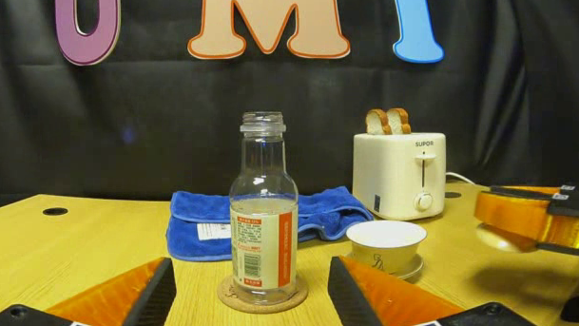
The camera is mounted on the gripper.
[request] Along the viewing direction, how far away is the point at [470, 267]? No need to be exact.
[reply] 32 cm
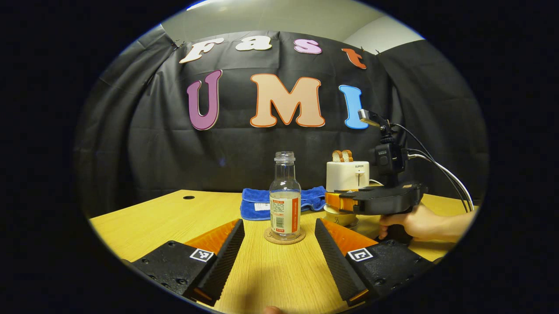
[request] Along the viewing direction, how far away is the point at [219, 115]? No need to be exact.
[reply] 60 cm
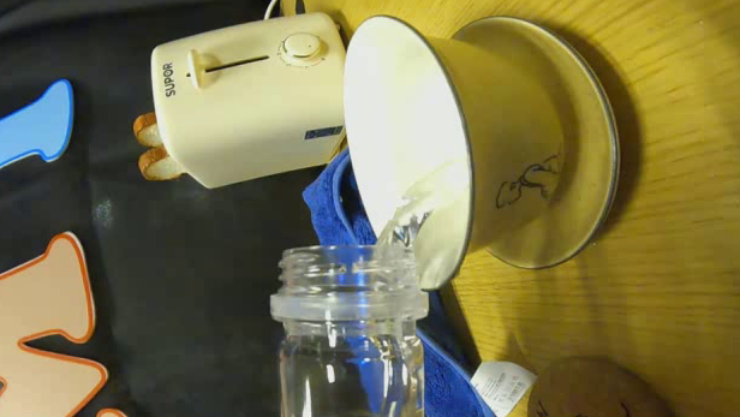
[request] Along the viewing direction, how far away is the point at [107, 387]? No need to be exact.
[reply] 34 cm
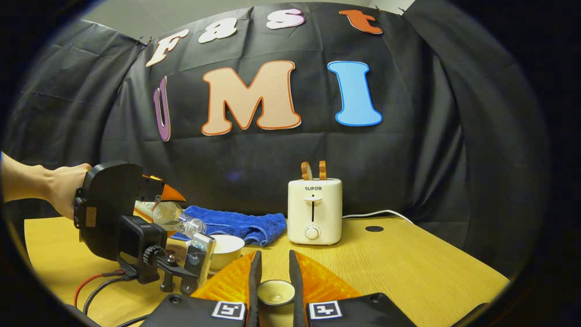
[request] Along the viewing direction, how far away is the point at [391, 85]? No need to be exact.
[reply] 56 cm
